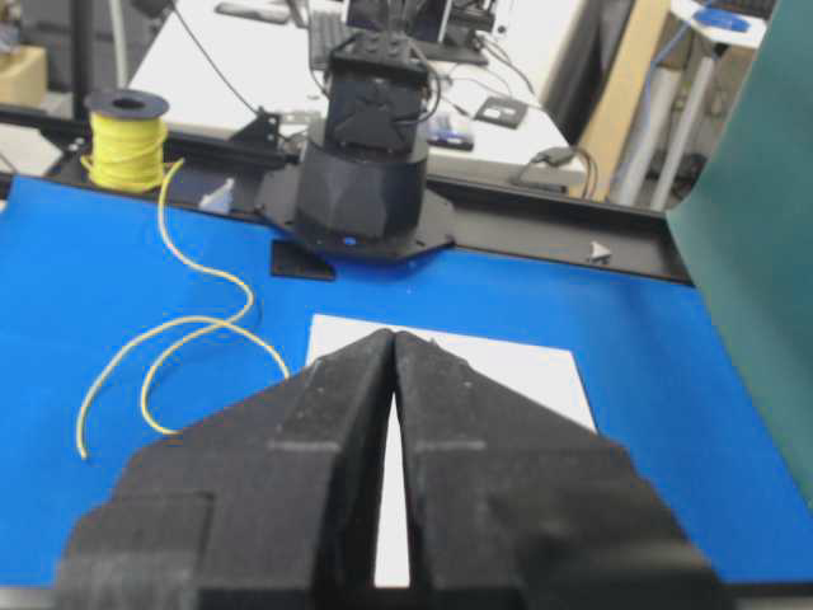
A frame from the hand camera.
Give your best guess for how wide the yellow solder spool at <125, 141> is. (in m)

approximately 0.066 metres

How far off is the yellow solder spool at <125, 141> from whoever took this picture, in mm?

approximately 794 millimetres

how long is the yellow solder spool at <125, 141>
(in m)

approximately 0.103 metres

